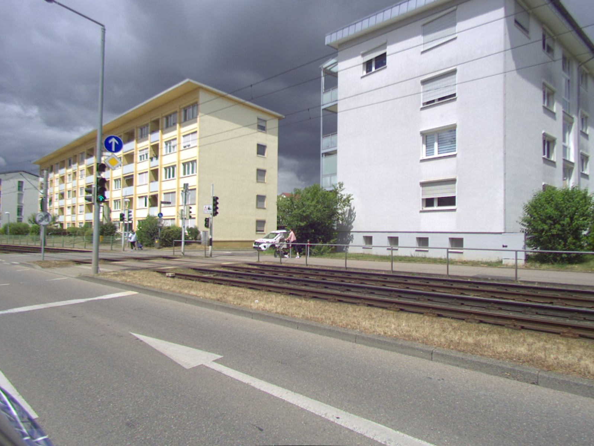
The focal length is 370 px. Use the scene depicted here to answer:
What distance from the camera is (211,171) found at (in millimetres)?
34706

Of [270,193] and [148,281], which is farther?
[270,193]

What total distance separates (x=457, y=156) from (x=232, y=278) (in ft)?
39.6

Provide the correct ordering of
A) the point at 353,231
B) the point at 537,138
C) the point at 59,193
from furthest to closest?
the point at 59,193
the point at 353,231
the point at 537,138

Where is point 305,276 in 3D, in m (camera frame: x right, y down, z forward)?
(0.31, 1.80, 12.87)

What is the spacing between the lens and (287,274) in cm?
1350

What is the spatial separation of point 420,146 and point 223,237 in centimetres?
2178

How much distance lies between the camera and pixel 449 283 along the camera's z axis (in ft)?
36.6

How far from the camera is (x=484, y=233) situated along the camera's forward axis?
16577 mm

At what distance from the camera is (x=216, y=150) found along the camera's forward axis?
35116 millimetres

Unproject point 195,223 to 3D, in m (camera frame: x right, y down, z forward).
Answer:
(-9.20, 0.05, 33.64)

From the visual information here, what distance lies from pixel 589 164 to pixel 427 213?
14.4 m

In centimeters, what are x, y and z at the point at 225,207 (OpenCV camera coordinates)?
(-684, -145, 3570)

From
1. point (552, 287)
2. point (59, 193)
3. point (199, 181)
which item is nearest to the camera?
point (552, 287)

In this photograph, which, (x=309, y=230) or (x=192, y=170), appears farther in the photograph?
(x=192, y=170)

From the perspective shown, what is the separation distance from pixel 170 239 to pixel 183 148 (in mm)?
10007

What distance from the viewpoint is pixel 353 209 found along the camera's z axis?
2283 cm

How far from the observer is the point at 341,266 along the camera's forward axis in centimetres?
1579

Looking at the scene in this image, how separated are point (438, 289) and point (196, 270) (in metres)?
9.03

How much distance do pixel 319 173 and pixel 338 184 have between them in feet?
13.3

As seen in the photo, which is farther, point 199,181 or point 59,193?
point 59,193

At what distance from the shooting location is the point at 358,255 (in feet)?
69.3

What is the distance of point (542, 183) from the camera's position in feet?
61.7
